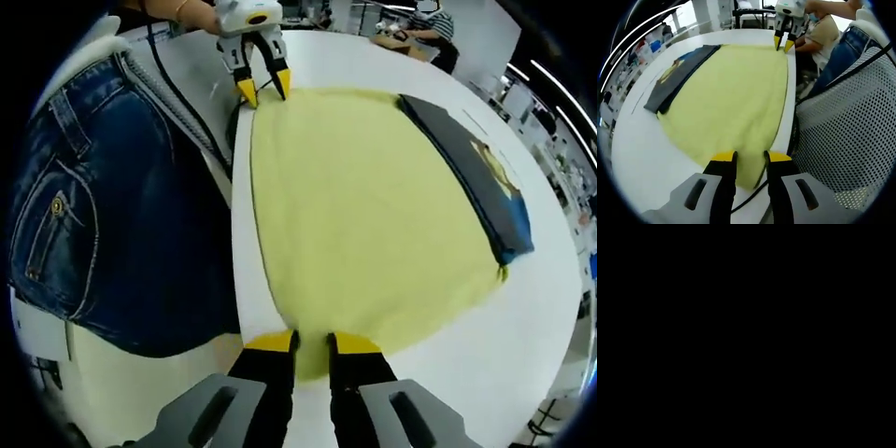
### Please tell me the depth of pixel (728,114) as seen from the camera. Use a full sentence.
In this image, the depth of pixel (728,114) is roughly 154 millimetres.

### Guess how far pixel (685,36) is from the lens. Use a full sentence.
The camera is separated from pixel (685,36) by 1751 millimetres.

### How much distance separates the camera from pixel (710,155)? Use a full sentence.
The depth at pixel (710,155) is 121 millimetres.

### Between pixel (728,114) and pixel (710,155), what's the distance? Use a full sentence.
From pixel (728,114) to pixel (710,155) it is 70 millimetres.

